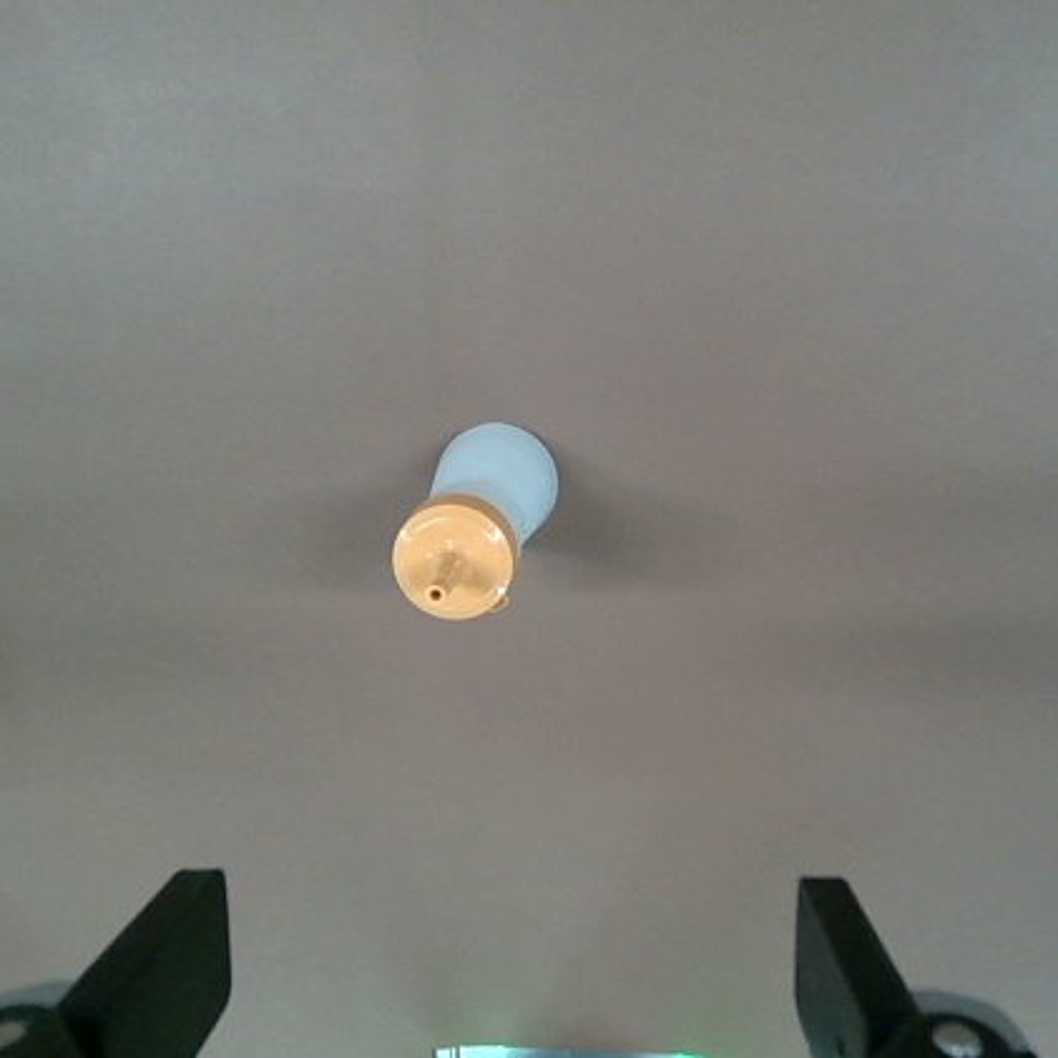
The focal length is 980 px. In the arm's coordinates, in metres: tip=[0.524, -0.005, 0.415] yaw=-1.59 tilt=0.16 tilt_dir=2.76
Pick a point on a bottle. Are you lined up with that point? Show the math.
Bottle: pixel (478, 526)
Spot straight below the gripper: (598, 459)
Gap right in the picture ≈ -0.045 m
Gap up in the picture ≈ 0.000 m
Picture right, in the arm's axes = (cos(yaw), sin(yaw)) = (cos(-1.59), sin(-1.59)) = (-0.019, -1.000)
Picture up, in the arm's axes = (-sin(yaw), cos(yaw)) = (1.000, -0.019)
Move = gap right × picture right + gap up × picture up = -0.045 × (-0.019, -1.000) + 0.000 × (1.000, -0.019) = (0.001, 0.045) m
Goal = tip + move = (0.524, -0.005) + (0.001, 0.045) = (0.525, 0.040) m
Distance to move = √(0.001² + 0.045²) = 0.045 m
Lined up (within 0.02 m)? 0.045 ≥ 0.02, so no
